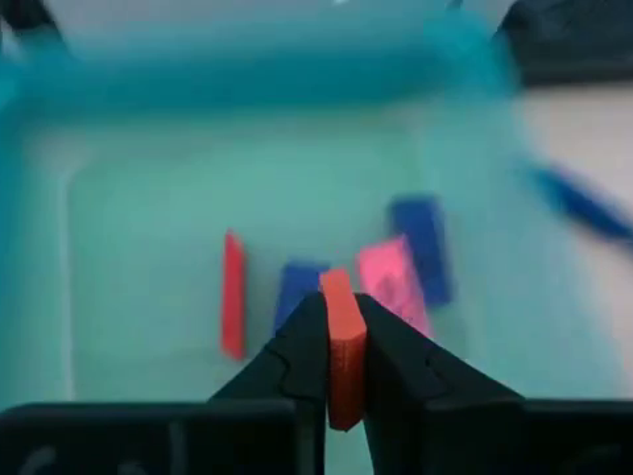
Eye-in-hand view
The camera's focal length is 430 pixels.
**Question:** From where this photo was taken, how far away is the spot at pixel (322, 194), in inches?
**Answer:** 8 inches

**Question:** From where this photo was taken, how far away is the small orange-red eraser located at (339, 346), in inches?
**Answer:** 3 inches

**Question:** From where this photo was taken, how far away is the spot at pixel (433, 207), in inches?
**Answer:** 8 inches

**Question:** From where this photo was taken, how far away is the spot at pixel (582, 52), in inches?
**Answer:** 8 inches

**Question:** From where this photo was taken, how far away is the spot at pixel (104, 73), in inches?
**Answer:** 6 inches

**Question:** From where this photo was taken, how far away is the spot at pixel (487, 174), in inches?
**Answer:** 8 inches

